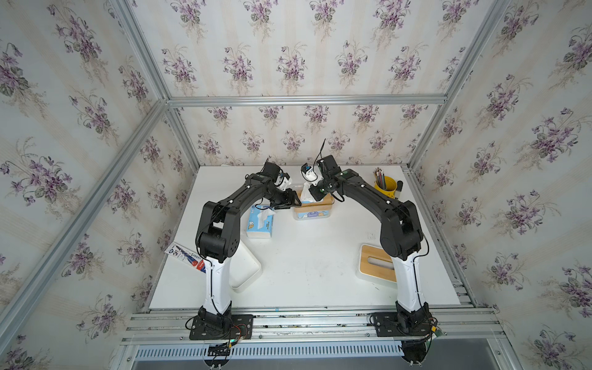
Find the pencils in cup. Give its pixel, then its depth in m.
(379, 174), 0.970 m
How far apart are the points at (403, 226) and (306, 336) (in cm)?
48.1
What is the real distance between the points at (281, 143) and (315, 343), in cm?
86.9
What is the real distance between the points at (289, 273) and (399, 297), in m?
0.387
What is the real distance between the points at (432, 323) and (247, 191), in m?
0.735
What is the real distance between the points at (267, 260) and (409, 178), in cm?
86.0
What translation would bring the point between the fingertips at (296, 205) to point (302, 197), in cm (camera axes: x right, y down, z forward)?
3.0, -3.5, 2.9
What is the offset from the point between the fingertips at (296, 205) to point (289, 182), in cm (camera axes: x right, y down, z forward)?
-2.8, -10.1, -2.1
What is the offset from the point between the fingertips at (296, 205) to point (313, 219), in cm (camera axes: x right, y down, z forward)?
7.8, 6.7, 4.5
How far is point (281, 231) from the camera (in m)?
0.972
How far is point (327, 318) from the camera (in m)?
0.768
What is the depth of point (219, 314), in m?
0.630
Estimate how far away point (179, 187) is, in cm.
110.1
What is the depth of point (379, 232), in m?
0.592
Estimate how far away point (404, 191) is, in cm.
109.7
